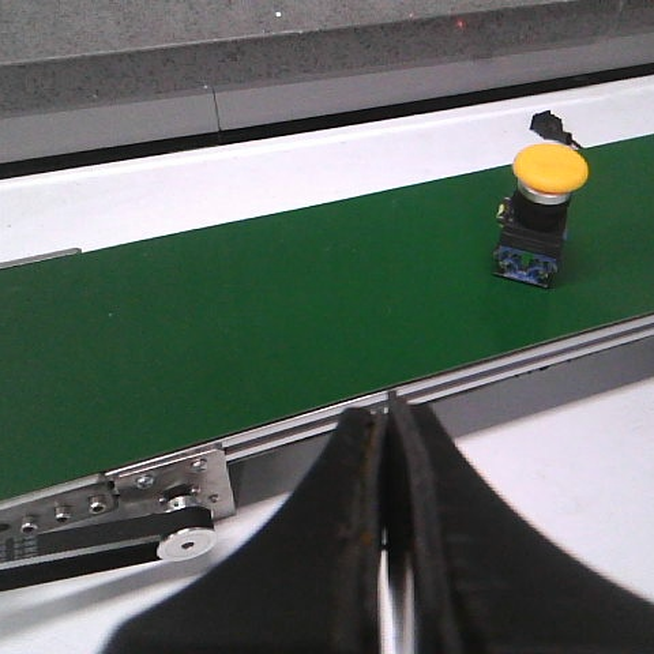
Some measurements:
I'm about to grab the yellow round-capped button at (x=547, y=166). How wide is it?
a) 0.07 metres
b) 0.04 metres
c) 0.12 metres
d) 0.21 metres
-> b) 0.04 metres
